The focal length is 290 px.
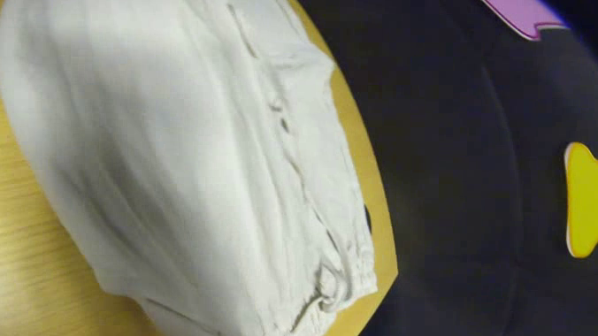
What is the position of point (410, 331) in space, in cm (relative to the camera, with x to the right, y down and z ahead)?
(21.8, 30.0, 39.6)

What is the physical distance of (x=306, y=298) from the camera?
0.200 metres

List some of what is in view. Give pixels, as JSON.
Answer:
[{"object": "white fabric", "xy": [173, 131]}]

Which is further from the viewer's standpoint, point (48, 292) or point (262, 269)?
point (262, 269)

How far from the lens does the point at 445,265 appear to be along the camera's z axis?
1.329ft

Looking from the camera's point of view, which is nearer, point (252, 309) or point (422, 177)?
point (252, 309)

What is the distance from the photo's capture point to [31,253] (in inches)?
2.86

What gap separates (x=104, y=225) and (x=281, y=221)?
118 millimetres

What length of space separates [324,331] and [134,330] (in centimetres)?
17.3

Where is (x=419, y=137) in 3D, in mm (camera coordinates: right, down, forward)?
(193, -63, 423)

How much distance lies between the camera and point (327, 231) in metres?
0.245

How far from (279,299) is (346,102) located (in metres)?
0.362

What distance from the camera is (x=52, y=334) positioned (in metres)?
0.064

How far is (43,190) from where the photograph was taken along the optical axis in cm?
8.6

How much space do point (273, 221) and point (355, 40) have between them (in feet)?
1.407

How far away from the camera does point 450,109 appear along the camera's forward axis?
1.233 feet

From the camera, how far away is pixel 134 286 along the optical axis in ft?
0.332

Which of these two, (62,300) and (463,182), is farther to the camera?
(463,182)
